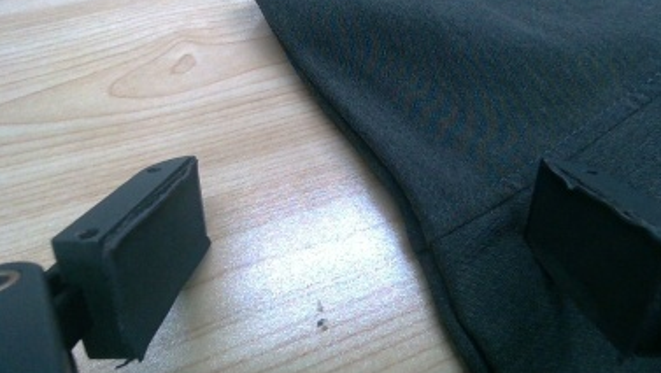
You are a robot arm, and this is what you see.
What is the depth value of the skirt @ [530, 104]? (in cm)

10.6

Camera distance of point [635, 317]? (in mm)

63

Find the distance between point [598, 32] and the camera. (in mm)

120

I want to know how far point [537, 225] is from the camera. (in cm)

8.7

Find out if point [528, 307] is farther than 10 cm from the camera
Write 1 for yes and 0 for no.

0

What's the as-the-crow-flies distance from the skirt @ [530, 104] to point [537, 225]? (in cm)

3.9

